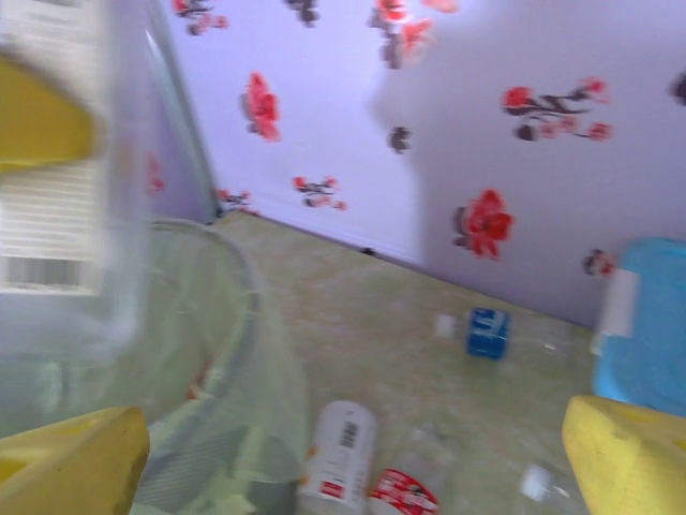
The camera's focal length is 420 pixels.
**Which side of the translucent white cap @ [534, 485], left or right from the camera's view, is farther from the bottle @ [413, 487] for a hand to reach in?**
right

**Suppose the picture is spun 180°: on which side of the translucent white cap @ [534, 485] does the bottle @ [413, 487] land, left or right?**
right

